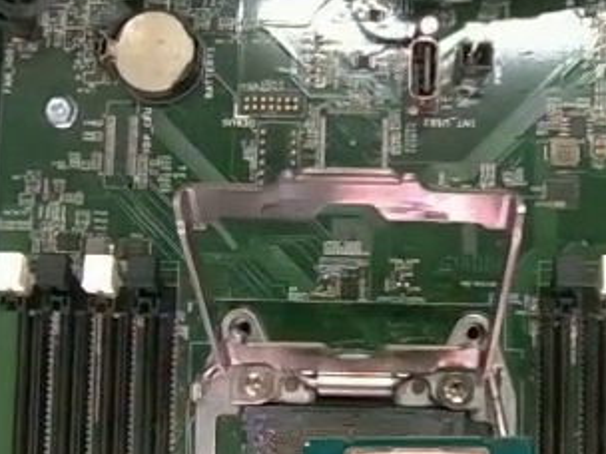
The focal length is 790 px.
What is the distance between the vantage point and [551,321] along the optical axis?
18.3 centimetres

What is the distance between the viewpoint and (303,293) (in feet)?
0.628

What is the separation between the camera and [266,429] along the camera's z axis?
0.186 meters

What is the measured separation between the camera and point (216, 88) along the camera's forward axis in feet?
0.648

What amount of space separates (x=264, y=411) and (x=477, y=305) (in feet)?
0.184

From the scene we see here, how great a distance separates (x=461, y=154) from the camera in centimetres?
19.0

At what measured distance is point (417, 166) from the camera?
0.626 ft

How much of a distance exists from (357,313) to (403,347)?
0.045ft

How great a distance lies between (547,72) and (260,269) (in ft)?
0.279

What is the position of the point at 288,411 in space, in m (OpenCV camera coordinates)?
(-0.003, 0.043, 0.185)

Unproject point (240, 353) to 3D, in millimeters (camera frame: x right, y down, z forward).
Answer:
(-15, 30, 190)

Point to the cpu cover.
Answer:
(345, 210)

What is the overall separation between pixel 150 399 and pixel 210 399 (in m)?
0.014

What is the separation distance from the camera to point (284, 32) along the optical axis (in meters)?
0.197

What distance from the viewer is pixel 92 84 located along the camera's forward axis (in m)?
0.201

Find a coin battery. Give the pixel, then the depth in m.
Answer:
(158,52), 0.193 m
